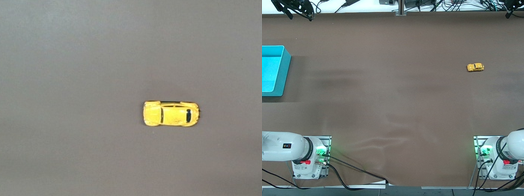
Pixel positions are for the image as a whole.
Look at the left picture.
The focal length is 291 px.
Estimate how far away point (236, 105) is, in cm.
56.4
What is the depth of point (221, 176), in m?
0.60
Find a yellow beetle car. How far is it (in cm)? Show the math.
Position in the image: (171, 114)
Endpoints: (143, 113), (199, 114)
Apparent span = √((199 − 143)² + (114 − 113)²) = 56 px
True span ≈ 10.6 cm
Depth = focal length × true span ÷ apparent span = 291 × 10.6 ÷ 56 = 55.1 cm
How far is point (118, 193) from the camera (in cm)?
61.7
